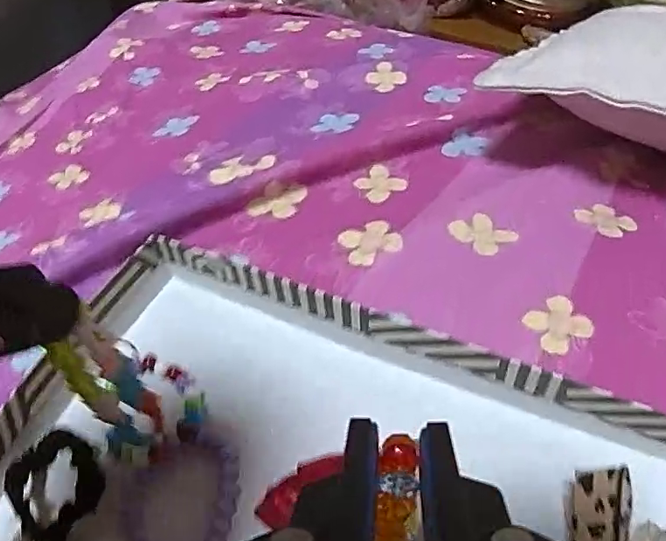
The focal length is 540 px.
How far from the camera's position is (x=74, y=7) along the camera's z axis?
45.91 inches

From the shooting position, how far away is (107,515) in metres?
0.23

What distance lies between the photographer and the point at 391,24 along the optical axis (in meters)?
0.65

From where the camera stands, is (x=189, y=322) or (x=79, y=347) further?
(x=189, y=322)

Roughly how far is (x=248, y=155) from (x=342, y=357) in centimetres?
22.1

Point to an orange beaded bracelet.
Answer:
(397, 502)

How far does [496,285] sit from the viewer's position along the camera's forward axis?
313mm

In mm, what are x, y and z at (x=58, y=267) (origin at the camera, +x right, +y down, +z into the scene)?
(-196, -5, 347)

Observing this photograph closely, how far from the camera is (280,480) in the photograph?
0.23m

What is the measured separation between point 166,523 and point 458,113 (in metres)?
0.39

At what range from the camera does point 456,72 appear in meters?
0.51

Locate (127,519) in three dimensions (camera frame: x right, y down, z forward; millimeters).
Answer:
(-105, 120, 230)

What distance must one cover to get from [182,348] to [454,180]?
22.8 centimetres

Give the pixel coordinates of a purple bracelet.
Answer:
(204,515)

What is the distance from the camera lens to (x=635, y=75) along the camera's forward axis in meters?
0.30

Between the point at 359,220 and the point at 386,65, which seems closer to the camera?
the point at 359,220

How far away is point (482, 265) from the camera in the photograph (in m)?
0.33

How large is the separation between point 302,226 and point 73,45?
48.26 inches

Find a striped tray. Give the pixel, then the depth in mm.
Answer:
(257,295), 303 mm

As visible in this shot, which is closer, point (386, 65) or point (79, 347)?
point (79, 347)
